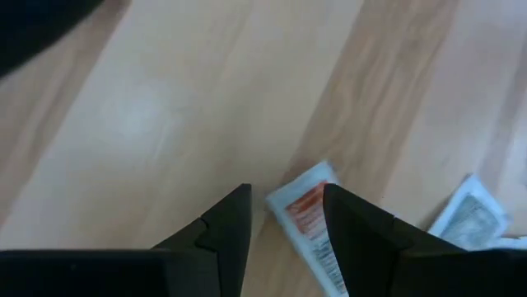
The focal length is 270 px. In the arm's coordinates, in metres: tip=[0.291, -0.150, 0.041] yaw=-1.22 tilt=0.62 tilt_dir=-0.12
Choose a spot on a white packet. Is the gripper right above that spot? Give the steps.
White packet: at (295, 200)
Going straight down, the gripper lands at: (285, 197)
Offset right in the image ~ 0.004 m
Offset up in the image ~ -0.001 m
Image right, in the arm's axes = (cos(yaw), sin(yaw)) = (cos(-1.22), sin(-1.22)) = (0.344, -0.939)
Image up, in the arm's axes = (-sin(yaw), cos(yaw)) = (0.939, 0.344)
Move = offset right * image right + offset up * image up = 0.004 * (0.344, -0.939) + (-0.001) * (0.939, 0.344) = (0.000, -0.004) m
Target = tip + move = (0.291, -0.150) + (0.000, -0.004) = (0.291, -0.154) m
Distance to move = sqrt(0.000**2 + (-0.004)**2) = 0.004 m
Lined up (within 0.02 m)? 0.004 < 0.02, so yes
